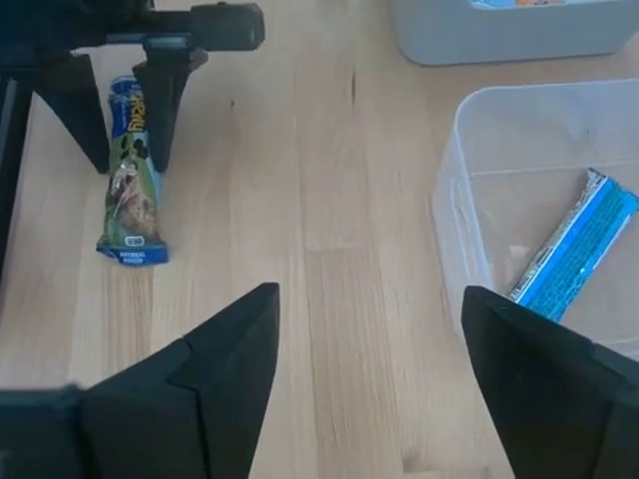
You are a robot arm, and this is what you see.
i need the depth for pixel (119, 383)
6.2 centimetres

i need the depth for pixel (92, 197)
28.9 centimetres

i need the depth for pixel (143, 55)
32.4 centimetres

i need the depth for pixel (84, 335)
26.0 centimetres

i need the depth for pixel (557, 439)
6.7 centimetres

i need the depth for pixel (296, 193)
28.9 centimetres

